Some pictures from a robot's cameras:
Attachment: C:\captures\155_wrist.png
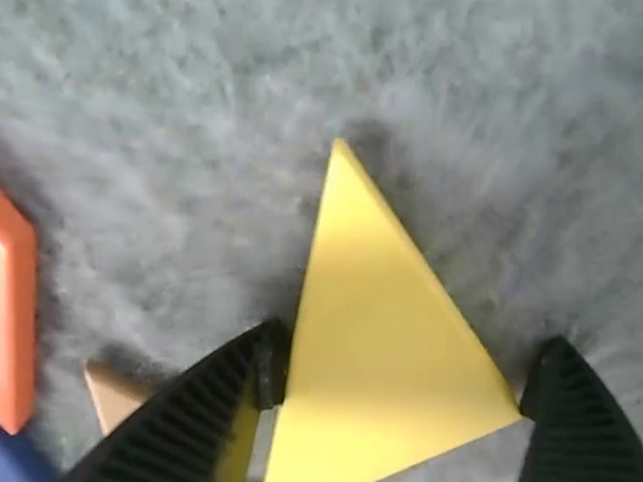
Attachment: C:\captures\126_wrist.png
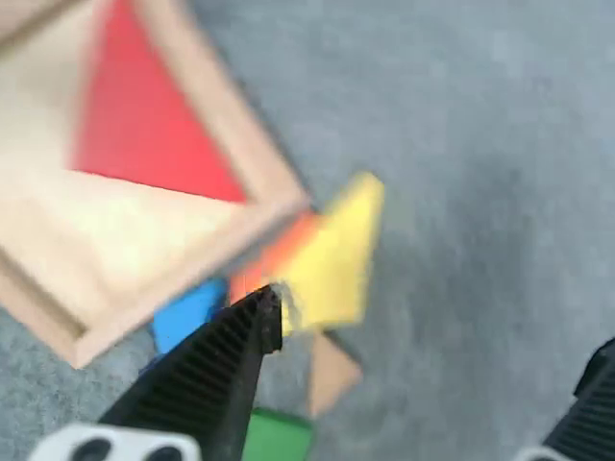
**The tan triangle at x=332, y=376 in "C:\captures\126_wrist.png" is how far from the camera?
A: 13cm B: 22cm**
B

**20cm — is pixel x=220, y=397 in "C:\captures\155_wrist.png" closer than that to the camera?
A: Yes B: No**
A

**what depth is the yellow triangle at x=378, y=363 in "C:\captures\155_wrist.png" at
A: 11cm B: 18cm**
A

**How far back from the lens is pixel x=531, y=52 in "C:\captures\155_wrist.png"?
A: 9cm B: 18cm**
A

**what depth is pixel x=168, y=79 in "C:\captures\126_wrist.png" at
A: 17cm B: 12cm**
A

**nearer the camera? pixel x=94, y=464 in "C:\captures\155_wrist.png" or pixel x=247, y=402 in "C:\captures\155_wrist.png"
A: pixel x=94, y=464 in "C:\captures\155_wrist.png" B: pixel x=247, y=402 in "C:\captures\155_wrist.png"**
A

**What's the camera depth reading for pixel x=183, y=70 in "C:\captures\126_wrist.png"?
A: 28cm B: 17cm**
B

